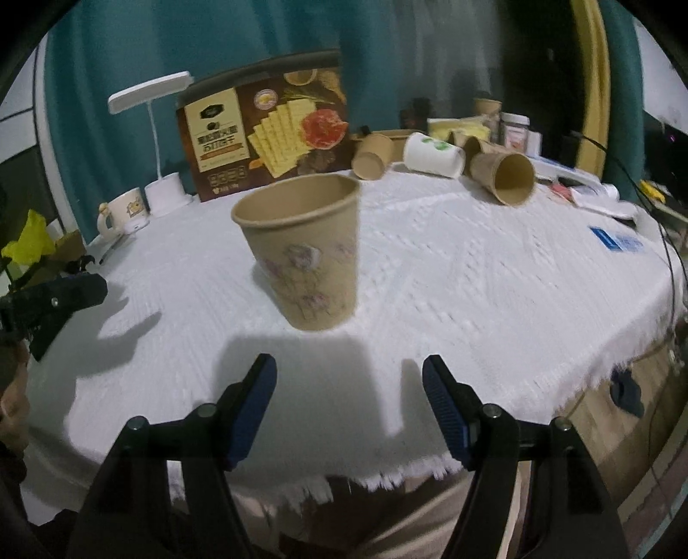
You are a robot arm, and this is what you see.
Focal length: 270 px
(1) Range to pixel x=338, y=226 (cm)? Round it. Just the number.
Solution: 12
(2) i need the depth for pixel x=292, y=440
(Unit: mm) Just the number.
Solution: 116
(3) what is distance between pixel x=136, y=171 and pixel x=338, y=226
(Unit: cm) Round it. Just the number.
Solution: 69
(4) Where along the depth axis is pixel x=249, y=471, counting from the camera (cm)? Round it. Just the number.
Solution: 10
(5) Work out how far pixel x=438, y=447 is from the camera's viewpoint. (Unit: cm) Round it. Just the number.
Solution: 10
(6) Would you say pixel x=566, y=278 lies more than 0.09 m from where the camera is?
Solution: yes
